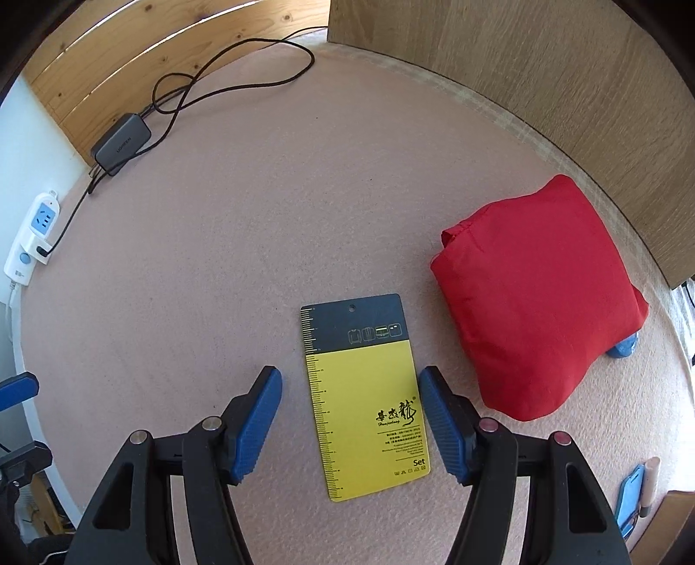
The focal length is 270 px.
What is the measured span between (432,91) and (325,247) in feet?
0.67

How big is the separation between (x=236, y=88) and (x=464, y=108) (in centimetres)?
21.5

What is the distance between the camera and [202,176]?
166 millimetres

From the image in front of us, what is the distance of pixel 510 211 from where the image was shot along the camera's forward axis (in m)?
0.11

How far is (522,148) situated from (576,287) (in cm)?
16.0

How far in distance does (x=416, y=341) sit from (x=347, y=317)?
0.04m

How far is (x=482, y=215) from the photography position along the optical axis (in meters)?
0.12

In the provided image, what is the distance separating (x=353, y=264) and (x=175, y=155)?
19.0 centimetres

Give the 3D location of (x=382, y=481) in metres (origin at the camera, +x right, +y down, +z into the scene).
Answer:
(0.016, 0.091, 0.098)

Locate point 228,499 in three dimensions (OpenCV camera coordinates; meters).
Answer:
(-0.030, 0.053, 0.046)

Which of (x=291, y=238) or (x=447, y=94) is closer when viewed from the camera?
(x=291, y=238)

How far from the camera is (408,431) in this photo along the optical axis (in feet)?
0.35

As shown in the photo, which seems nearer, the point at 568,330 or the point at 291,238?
the point at 568,330

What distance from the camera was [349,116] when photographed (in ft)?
0.60

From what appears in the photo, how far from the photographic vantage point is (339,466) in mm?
101

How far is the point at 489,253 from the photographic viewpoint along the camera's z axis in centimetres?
10.4

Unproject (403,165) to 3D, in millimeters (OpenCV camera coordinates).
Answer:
(36, -77, 162)

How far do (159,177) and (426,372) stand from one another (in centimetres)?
23.8

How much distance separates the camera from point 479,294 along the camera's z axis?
0.10 m

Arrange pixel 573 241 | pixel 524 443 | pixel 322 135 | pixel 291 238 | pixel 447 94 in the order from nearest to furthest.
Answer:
pixel 524 443 → pixel 573 241 → pixel 291 238 → pixel 322 135 → pixel 447 94

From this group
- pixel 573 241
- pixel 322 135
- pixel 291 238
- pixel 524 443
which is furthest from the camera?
pixel 322 135

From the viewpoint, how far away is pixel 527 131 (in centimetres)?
18.7

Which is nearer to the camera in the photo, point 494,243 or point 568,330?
point 568,330
